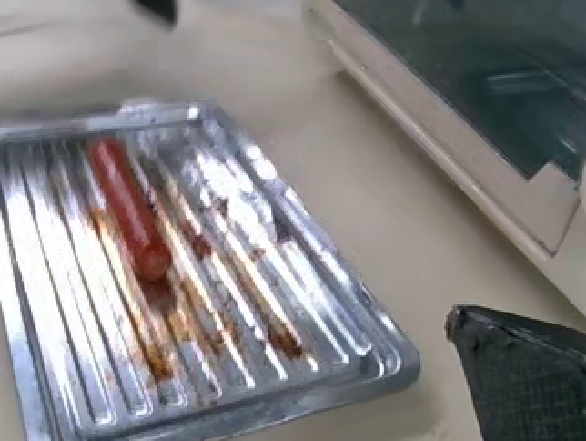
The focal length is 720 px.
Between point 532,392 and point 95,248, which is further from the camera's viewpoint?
point 95,248

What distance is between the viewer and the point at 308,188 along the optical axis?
0.373 metres

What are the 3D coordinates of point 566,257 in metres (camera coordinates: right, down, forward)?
(0.106, 0.015, 0.301)

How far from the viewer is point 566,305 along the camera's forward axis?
32.1cm

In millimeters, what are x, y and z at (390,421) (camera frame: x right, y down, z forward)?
(34, 71, 257)

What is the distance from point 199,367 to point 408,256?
123mm

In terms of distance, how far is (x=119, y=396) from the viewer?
23.5 cm

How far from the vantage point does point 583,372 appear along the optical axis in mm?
79

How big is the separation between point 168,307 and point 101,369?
43mm

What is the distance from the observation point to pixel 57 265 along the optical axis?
29.1 centimetres

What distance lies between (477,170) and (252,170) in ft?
0.351

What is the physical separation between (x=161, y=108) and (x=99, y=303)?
166 mm

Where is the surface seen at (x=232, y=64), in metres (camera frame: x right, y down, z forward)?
(-0.041, -0.102, 0.482)

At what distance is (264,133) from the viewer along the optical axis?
0.413 meters

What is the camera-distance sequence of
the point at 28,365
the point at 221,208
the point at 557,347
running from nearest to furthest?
the point at 557,347, the point at 28,365, the point at 221,208

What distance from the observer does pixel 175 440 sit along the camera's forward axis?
22.3 cm

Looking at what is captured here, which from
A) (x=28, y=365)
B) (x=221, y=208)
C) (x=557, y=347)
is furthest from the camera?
(x=221, y=208)

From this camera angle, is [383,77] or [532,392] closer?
[532,392]

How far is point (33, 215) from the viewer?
31.7cm

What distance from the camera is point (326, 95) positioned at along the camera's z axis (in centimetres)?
46.4

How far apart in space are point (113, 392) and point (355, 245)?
14.4 centimetres

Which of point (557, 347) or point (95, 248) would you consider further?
point (95, 248)

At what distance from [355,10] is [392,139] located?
0.272ft
